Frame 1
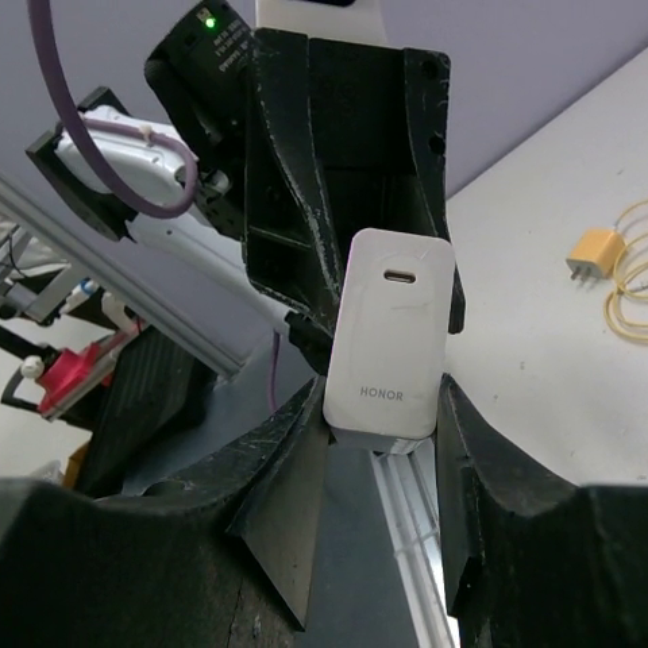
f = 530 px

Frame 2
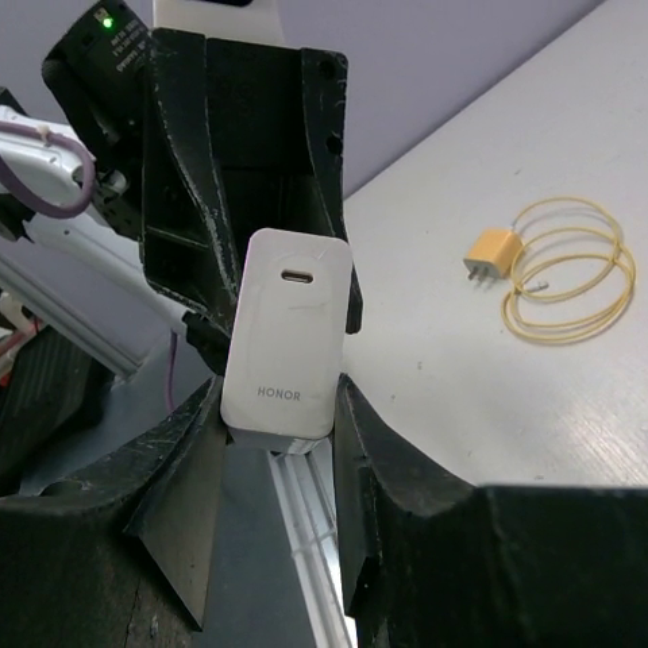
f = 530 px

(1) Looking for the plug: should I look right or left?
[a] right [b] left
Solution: a
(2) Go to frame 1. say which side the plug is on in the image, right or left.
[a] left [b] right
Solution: b
